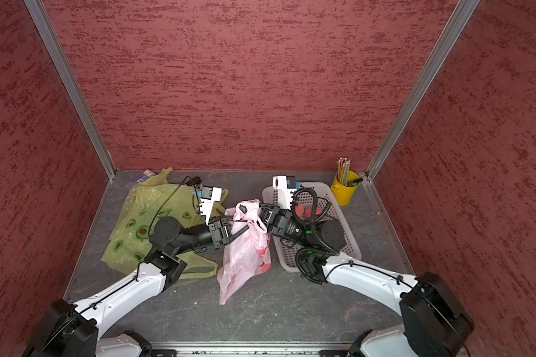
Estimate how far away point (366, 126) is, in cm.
109.1
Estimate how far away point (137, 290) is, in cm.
52.4
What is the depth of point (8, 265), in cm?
68.5
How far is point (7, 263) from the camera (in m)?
0.684
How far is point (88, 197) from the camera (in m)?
1.078
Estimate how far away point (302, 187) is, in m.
0.645
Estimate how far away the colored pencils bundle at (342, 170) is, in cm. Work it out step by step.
Actual size ≈ 10.7 cm
Edges: (340, 184), (345, 157)
Size in the image = sqrt((345 - 340)^2 + (184 - 157)^2) = 27 px
Focal length ≈ 270 px
Depth = focal length * actual size / size in the image = 270 * 10.7 / 27 = 107.0 cm
